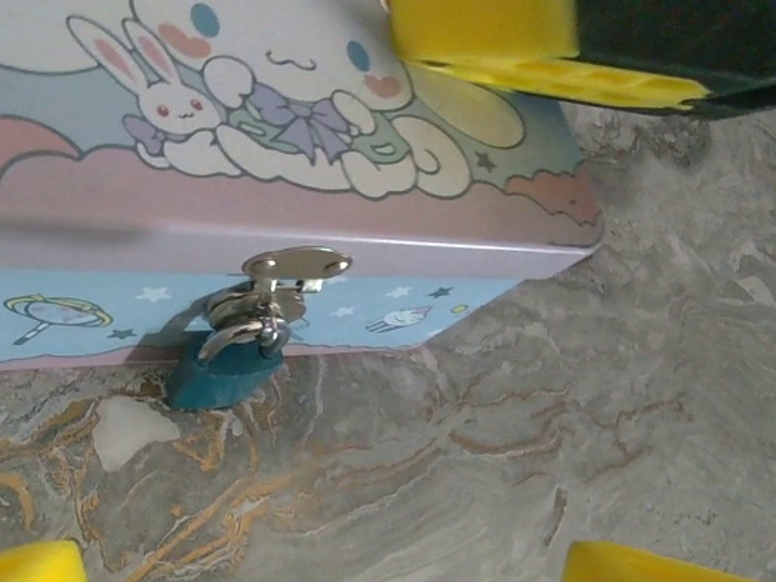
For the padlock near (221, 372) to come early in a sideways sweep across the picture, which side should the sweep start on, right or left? left
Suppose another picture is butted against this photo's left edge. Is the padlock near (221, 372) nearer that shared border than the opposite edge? yes
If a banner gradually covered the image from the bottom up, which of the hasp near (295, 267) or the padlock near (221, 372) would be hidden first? the padlock
